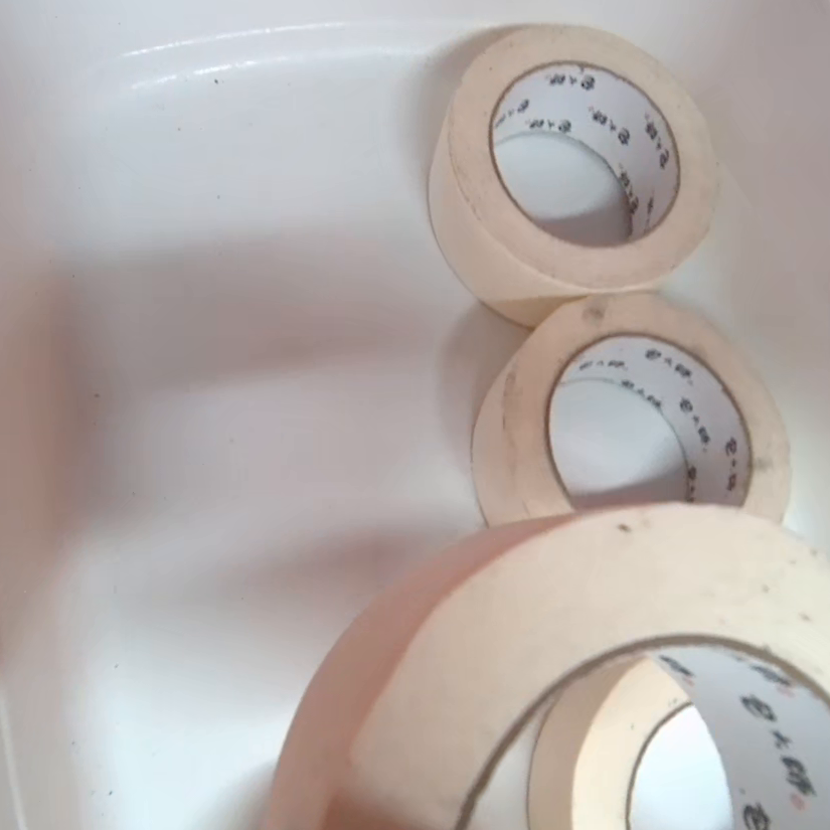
Prompt: If this photo were printed and then turned round through a full circle, which side would the roll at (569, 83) be on, right or left?
1) left
2) right
Response: 2)

Prompt: Which half, bottom or top, does the roll occupy after the frame is given a three-quarter turn anticlockwise?
1) bottom
2) top
Response: 1)

